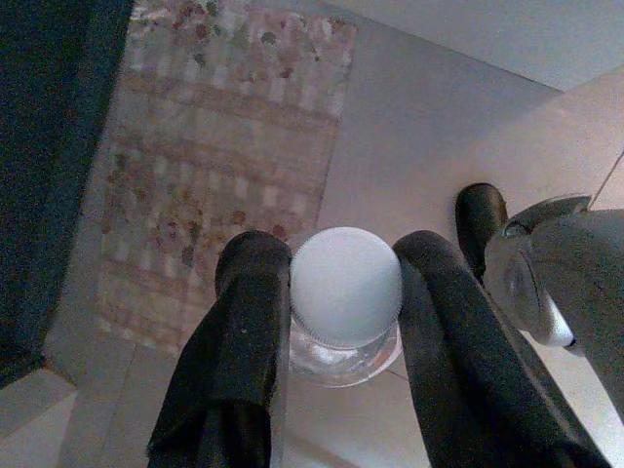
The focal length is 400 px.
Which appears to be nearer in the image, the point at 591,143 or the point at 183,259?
the point at 591,143

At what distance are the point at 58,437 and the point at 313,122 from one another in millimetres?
855

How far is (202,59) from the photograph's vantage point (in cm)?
66.2

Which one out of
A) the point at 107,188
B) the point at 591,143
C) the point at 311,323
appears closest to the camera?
the point at 311,323

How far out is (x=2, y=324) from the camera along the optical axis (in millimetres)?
710

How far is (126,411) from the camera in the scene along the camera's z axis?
2.718ft

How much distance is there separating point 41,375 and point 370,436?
2.243 feet

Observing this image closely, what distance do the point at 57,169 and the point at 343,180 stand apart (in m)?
0.488

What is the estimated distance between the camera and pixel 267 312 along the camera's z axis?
0.222 ft

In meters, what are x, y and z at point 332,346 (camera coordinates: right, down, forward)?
(0.004, 0.025, 0.088)

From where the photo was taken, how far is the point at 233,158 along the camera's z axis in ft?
2.229

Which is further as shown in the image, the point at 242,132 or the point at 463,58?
the point at 242,132

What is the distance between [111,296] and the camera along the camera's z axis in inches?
30.81

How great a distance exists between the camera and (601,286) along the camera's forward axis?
18.7 centimetres

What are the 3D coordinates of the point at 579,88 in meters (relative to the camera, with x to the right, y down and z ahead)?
(0.370, -0.203, 0.548)

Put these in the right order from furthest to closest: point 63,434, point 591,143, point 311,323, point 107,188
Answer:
point 63,434 > point 107,188 > point 591,143 > point 311,323

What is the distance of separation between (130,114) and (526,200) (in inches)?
26.68

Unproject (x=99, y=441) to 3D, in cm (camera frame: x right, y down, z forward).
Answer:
(-46.9, 45.4, 85.7)

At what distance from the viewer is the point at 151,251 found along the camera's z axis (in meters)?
0.744

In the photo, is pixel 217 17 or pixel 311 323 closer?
pixel 311 323

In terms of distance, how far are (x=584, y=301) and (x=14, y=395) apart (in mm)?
959

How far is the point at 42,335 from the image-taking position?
2.655 feet
